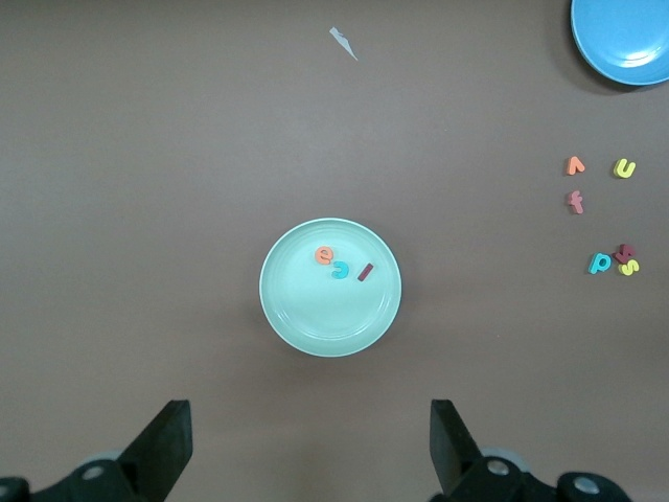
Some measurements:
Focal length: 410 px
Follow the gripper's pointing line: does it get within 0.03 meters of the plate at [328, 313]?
No.

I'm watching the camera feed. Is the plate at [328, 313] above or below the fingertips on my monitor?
Above.

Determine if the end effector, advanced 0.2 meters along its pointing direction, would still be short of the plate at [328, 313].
Yes.

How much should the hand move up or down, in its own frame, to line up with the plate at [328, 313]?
0.058 meters down.

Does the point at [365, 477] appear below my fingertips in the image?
Yes.

